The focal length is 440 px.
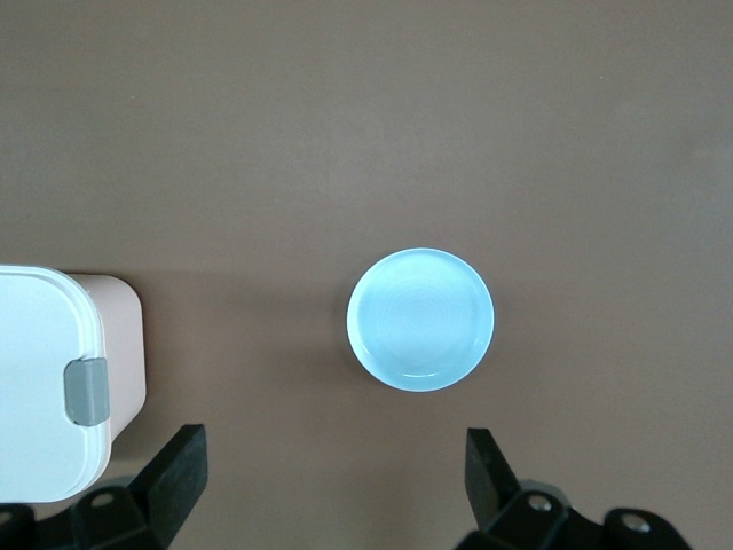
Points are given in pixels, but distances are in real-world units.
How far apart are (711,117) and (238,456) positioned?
75.1 cm

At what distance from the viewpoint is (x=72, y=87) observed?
1.780 ft

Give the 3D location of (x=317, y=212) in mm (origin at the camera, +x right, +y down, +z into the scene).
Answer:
(-65, -81, 561)

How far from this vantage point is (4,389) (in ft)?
1.412

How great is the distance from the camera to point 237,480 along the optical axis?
60.3cm

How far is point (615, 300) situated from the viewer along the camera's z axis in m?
0.575

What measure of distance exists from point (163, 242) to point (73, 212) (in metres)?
0.119

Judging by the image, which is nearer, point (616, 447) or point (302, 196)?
point (302, 196)

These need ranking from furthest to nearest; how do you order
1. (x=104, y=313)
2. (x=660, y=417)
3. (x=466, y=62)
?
(x=660, y=417)
(x=466, y=62)
(x=104, y=313)

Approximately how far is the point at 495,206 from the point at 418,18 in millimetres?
247

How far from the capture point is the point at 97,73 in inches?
21.28

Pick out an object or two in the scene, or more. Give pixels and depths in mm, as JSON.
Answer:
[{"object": "blue plate", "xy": [419, 319], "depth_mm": 573}, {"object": "box", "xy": [50, 378], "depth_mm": 429}]

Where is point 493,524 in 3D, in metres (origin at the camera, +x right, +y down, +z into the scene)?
(0.029, 0.059, 0.104)

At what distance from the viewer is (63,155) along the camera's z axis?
0.552 meters

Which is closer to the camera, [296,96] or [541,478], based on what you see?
[296,96]

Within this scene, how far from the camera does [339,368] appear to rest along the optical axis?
0.585 meters

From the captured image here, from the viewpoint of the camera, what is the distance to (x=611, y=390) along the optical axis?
1.932 ft

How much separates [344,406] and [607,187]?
1.450 ft
